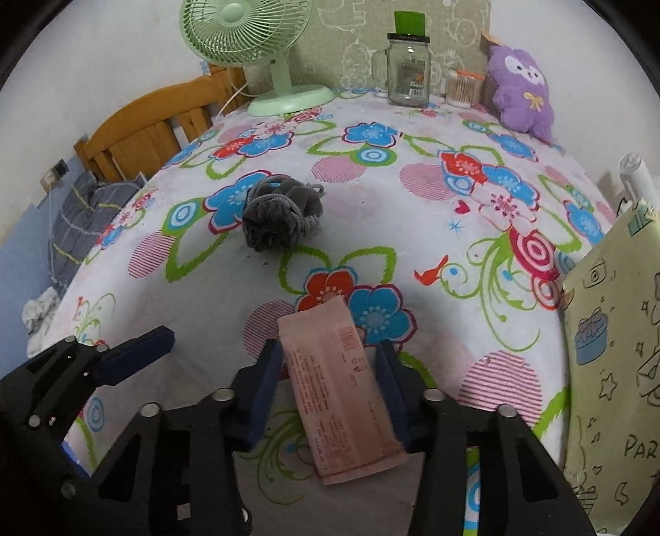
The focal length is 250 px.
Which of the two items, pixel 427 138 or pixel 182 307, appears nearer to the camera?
pixel 182 307

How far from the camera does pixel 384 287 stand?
0.148m

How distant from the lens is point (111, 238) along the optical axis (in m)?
0.225

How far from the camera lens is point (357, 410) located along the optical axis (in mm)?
103

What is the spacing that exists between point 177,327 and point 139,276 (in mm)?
82

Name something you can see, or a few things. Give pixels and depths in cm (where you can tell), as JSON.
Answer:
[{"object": "flat pink paper-wrapped soft packet", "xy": [338, 388], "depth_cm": 10.9}, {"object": "flower-printed tablecloth", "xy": [432, 230], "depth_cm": 17.1}, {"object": "purple plush toy", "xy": [521, 92]}, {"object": "pale yellow cartoon-printed gift bag", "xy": [611, 370]}]

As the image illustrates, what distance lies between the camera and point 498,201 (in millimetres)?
185

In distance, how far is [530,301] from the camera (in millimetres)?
129

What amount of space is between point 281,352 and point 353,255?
3.20 inches

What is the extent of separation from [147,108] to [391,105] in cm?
70.6

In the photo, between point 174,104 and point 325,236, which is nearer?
point 325,236

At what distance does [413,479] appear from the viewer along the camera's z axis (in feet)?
0.283

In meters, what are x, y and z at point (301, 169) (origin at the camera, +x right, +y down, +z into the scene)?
(-0.026, -0.113, 0.235)

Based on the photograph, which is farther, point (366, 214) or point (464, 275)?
point (366, 214)

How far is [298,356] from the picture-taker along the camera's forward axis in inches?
4.75

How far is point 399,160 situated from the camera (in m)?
0.231

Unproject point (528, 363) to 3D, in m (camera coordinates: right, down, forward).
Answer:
(0.115, 0.046, 0.107)

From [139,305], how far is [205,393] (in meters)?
0.101
